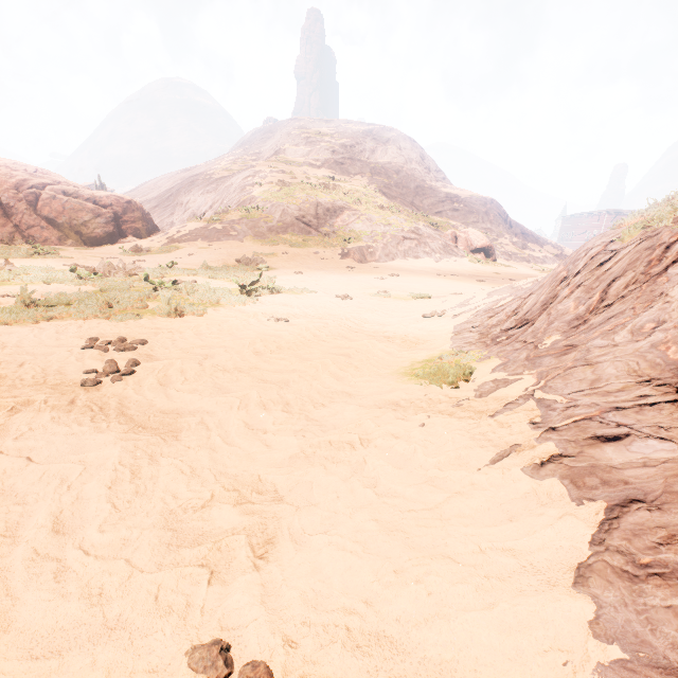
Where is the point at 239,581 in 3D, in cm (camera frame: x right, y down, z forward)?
(-46, 113, 158)

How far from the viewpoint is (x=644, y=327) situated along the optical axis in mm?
2893

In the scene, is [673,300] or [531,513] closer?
[531,513]

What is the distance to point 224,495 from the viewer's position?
2178 millimetres

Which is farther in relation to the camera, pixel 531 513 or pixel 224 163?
pixel 224 163

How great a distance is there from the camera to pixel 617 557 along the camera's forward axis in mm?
1340

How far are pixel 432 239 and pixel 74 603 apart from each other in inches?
1228

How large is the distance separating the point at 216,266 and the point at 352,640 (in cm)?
1551

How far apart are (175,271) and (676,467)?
13.6 m

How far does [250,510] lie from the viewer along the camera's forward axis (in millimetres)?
2057

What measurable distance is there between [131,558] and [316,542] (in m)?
0.96

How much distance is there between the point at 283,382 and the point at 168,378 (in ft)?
4.33

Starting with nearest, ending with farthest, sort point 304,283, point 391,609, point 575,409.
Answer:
point 391,609 < point 575,409 < point 304,283

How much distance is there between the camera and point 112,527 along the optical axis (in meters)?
1.95

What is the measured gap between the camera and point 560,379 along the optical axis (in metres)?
2.78

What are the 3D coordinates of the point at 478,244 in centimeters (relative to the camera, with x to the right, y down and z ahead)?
(1309, -891, 3186)

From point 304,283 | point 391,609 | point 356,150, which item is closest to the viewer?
point 391,609

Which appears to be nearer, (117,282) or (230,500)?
(230,500)

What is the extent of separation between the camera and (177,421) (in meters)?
3.06

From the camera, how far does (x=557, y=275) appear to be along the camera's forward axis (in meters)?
5.09

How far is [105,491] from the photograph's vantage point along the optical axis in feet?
7.20

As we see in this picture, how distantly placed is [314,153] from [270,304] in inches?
2043

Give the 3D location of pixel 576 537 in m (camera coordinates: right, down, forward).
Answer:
(1.03, 0.86, 1.47)
